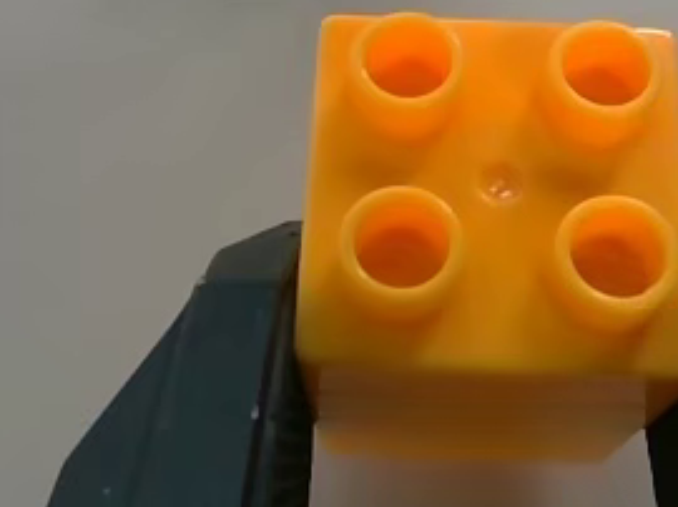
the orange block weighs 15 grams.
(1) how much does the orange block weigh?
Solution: 15 grams
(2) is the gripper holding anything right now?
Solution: yes, an orange building block
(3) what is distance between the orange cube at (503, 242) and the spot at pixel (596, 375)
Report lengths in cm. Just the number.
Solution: 1.3
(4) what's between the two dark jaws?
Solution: an orange toy block
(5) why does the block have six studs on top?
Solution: it doesn't, it has four studs
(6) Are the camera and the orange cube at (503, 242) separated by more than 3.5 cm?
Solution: yes
